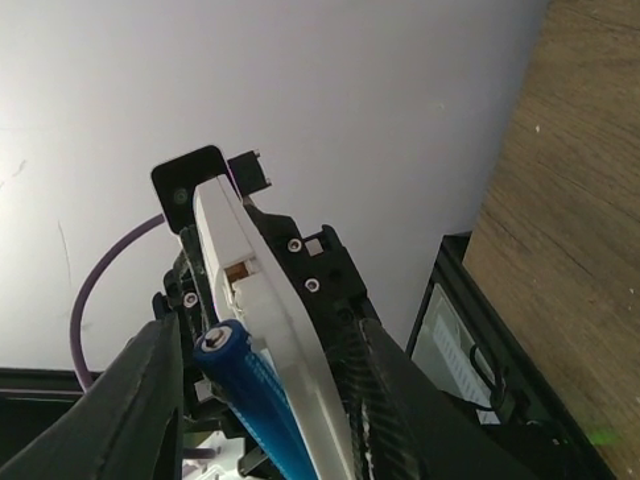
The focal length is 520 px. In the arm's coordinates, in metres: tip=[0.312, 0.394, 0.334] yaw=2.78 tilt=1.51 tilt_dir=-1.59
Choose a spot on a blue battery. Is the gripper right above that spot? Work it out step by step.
Blue battery: pixel (255, 393)
Spot straight below the gripper: (285, 349)
Gap right in the image ≈ -0.003 m
Gap up in the image ≈ -0.008 m
Image right, in the arm's axes = (cos(yaw), sin(yaw)) = (cos(2.78), sin(2.78)) = (-0.935, 0.354)
Image up, in the arm's axes = (-sin(yaw), cos(yaw)) = (-0.354, -0.935)
Move = gap right × image right + gap up × image up = -0.003 × (-0.935, 0.354) + (-0.008) × (-0.354, -0.935) = (0.006, 0.006) m
New position = tip + move = (0.312, 0.394) + (0.006, 0.006) = (0.318, 0.400) m
Length of the move = √(0.006² + 0.006²) = 0.008 m
Lined up (within 0.02 m)? 0.008 < 0.02, so yes
